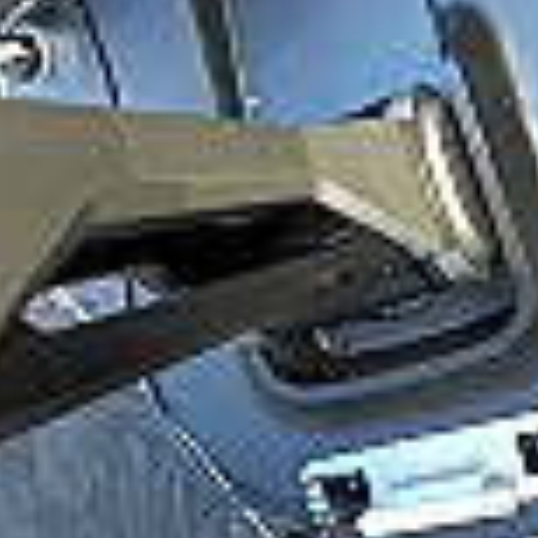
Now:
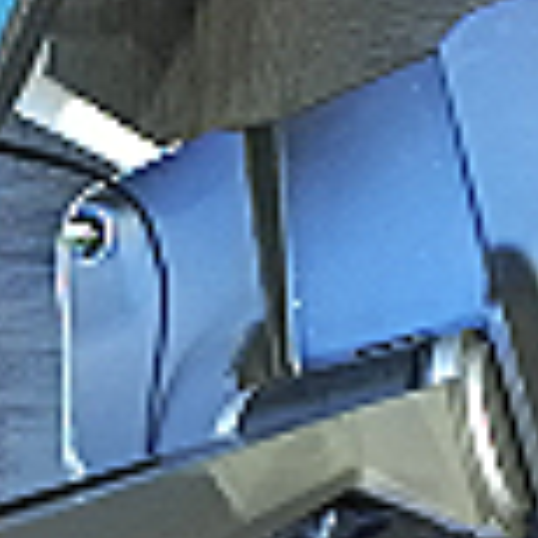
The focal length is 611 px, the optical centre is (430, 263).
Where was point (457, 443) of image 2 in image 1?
[415, 174]
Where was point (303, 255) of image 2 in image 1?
[253, 52]
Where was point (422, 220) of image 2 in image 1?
out of view
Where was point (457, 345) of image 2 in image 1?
[410, 97]
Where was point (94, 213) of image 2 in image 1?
[24, 31]
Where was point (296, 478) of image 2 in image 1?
[250, 163]
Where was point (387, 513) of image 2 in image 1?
[350, 231]
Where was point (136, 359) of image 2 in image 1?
hidden
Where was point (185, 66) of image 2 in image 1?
out of view
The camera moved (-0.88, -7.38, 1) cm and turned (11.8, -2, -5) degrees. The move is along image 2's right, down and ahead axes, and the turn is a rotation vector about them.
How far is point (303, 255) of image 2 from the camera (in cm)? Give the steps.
Match in image 1: (253, 52)
Lens distortion: small
Corrected for the turn = (253, 52) rotated by (-11.8, 2, 5) degrees = (297, 174)
Disparity in y = 174 - 255 = -81 px
Pixels from centre = 174 - 263 = -89 px
Depth = (focal length * move down - pixels from centre * move ahead) / disparity = (611 * (-7.38) - (-89) * 1) / (-81) = (-4509.18 - (-89)) / (-81) = -4420.18 / (-81) = 54.6 cm
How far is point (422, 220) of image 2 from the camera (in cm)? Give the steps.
Match in image 1: out of view, so can't triangulate
Estimated depth ≈ 49.9 cm
